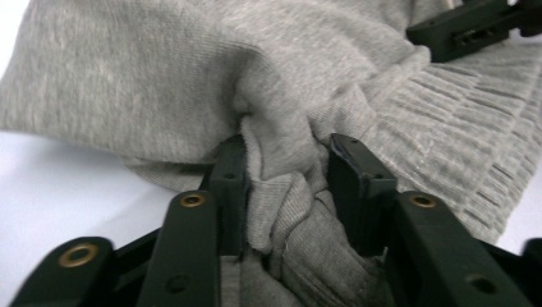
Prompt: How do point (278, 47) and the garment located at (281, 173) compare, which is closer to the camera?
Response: garment located at (281, 173)

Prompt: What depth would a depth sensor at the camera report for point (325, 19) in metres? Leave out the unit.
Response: 0.129

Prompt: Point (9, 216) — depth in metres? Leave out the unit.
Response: 0.091

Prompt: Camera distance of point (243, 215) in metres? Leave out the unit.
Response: 0.078

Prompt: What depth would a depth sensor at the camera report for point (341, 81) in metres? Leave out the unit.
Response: 0.112

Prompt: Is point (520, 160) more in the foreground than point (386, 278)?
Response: no

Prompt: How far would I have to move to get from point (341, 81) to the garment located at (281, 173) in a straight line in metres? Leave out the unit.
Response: 0.051

